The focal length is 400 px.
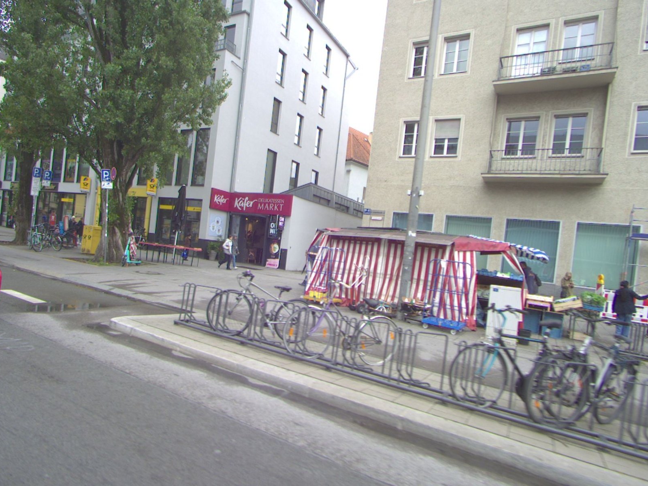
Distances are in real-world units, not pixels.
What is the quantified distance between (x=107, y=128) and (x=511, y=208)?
1691 centimetres

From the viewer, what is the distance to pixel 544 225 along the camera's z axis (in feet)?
57.8

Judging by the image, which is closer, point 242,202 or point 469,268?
point 469,268

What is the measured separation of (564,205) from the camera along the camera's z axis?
17.3 m

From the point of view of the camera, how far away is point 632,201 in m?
16.2

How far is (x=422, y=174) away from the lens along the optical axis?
993 cm

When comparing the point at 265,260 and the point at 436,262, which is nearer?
the point at 436,262

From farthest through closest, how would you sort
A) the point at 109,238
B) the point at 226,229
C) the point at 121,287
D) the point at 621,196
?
the point at 226,229 → the point at 621,196 → the point at 109,238 → the point at 121,287

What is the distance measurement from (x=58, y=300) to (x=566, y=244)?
18.0 metres

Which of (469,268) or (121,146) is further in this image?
(121,146)

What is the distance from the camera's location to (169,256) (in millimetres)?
22971

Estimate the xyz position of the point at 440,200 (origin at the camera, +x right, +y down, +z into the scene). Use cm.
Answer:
(555, -196, 1960)

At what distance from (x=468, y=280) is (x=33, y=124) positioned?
15382 mm

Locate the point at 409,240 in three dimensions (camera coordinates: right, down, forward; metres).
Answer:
(2.07, -0.04, 9.89)

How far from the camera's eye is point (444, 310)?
31.9 feet

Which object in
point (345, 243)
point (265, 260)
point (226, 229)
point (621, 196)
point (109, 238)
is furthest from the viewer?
point (226, 229)

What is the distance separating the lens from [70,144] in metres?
15.8

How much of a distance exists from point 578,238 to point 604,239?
858mm

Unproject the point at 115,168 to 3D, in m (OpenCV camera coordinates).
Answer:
(-8.07, -2.78, 15.14)

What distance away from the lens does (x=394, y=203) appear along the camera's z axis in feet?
67.8

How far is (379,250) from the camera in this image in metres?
11.0

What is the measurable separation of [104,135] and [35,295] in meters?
9.35

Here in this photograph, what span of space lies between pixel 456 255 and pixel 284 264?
14.6 m
